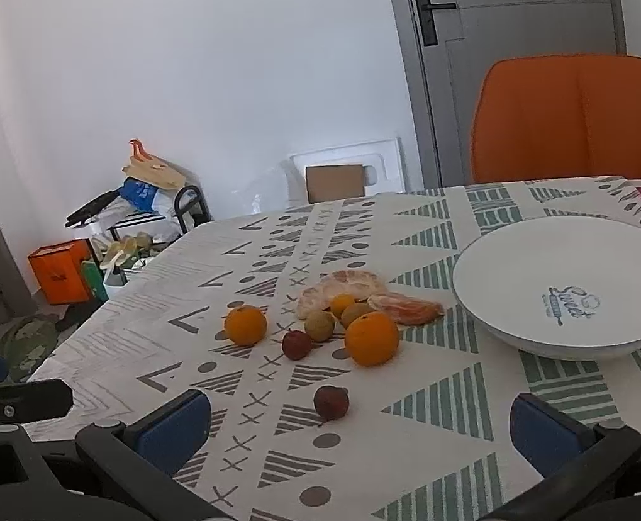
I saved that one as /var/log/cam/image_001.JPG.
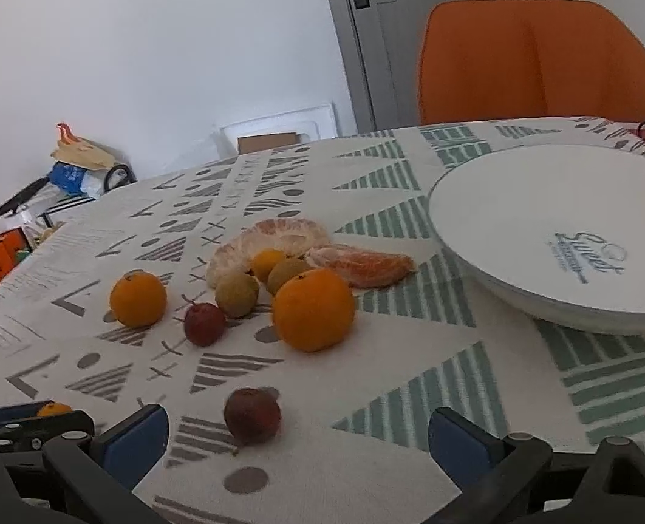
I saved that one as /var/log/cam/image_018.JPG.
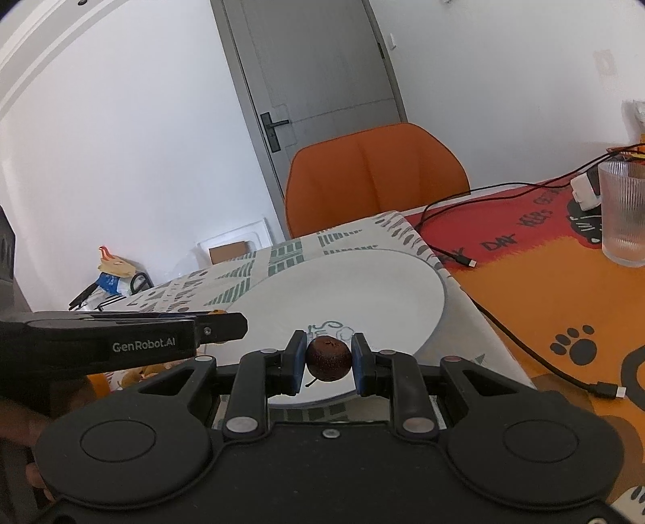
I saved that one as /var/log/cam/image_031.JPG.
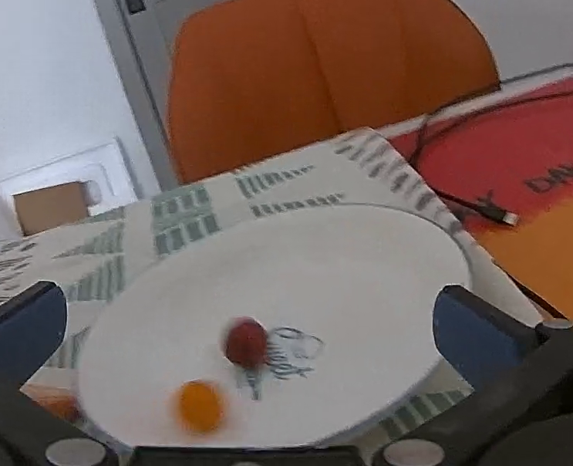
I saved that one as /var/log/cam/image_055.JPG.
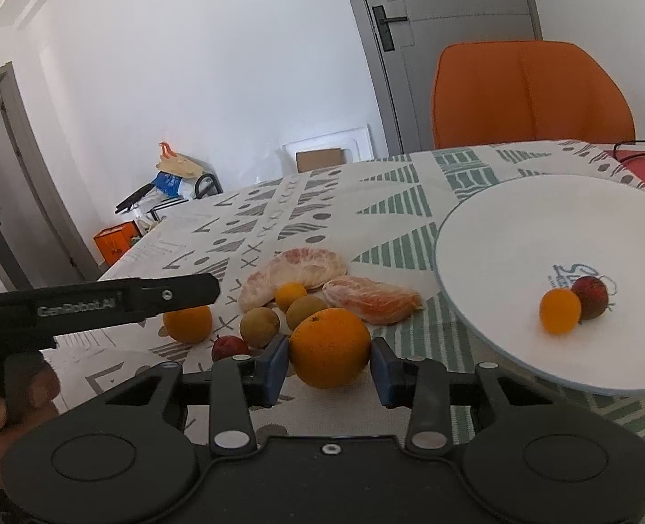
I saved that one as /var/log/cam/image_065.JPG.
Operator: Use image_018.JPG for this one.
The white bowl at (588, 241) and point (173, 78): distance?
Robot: 1.760 m
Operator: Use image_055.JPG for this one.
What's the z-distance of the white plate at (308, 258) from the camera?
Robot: 0.355 m
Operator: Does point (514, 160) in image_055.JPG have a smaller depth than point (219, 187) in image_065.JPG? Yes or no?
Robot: Yes
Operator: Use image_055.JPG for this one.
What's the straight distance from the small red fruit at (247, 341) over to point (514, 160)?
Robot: 0.275 m
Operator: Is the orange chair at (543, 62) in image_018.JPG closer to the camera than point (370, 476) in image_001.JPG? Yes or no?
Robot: No
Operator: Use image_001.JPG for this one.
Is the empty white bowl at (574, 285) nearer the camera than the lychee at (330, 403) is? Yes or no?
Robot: No
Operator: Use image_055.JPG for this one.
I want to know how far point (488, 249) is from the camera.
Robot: 0.349 m
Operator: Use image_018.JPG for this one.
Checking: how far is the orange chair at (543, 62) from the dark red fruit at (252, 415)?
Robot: 0.789 m
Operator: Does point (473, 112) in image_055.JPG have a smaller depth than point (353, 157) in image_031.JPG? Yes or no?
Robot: Yes
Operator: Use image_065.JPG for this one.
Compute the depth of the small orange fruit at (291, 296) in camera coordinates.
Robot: 0.230 m
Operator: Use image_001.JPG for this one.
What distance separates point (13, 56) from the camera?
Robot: 1.993 m
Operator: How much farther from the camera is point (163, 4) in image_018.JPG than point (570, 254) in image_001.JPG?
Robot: 1.105 m
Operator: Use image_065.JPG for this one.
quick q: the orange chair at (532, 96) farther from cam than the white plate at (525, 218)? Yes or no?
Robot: Yes
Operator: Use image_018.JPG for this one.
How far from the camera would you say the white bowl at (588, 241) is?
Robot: 0.253 m
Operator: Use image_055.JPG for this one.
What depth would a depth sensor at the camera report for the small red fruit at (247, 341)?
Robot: 0.300 m
